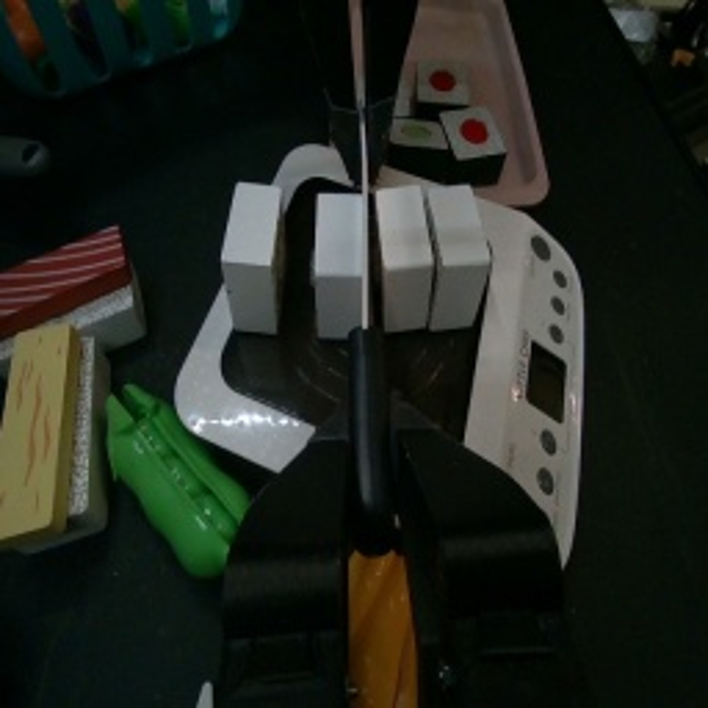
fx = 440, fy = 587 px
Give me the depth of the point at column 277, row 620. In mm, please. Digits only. 70
